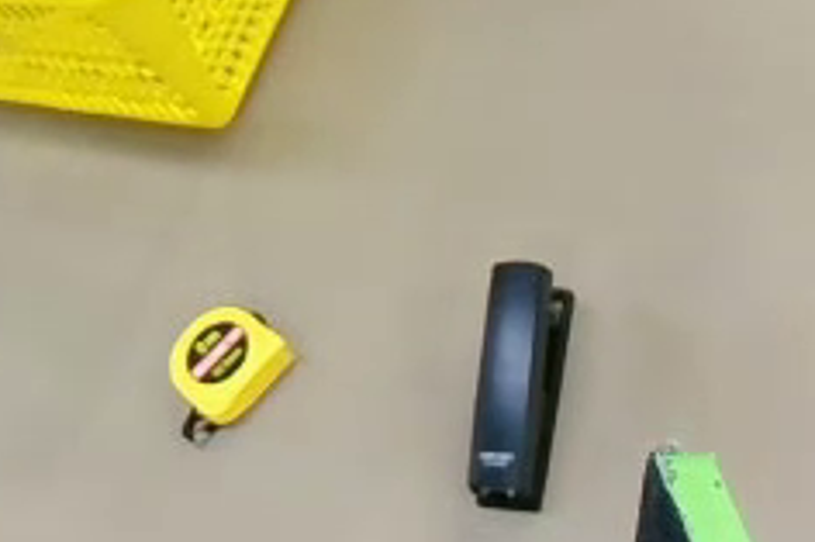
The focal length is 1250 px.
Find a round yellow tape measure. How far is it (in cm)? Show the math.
Pixel: (229, 357)
Edge pixels: (188, 402), (263, 321)
Size in pixels = √((263 - 188)² + (402 - 321)²) = 110 px
Physical size ≈ 6.0 cm
Distance from the camera = focal length · physical size / size in pixels = 1250 · 6.0 / 110 = 68.2 cm
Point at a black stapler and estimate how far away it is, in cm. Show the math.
Pixel: (530, 315)
Edge pixels: (504, 505), (535, 265)
Size in pixels = √((535 - 504)² + (505 - 265)²) = 242 px
Physical size ≈ 11.6 cm
Distance from the camera = focal length · physical size / size in pixels = 1250 · 11.6 / 242 = 59.9 cm
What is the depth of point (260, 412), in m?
0.673
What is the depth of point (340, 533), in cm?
61.3
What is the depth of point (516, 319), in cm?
58.8
